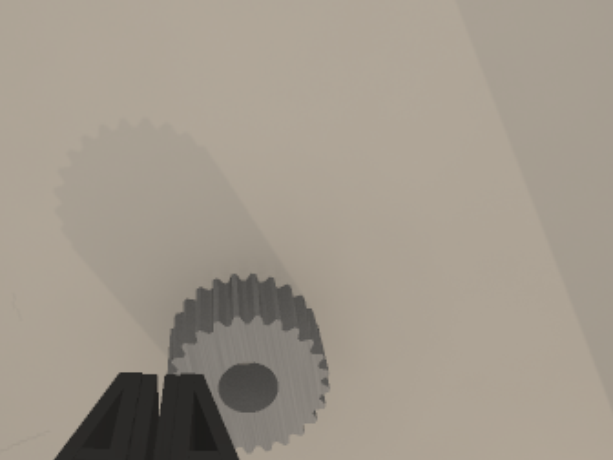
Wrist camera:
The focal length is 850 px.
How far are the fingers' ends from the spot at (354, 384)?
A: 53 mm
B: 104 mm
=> B
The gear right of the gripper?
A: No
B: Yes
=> B
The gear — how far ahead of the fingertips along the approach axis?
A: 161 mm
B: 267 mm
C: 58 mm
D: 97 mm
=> C
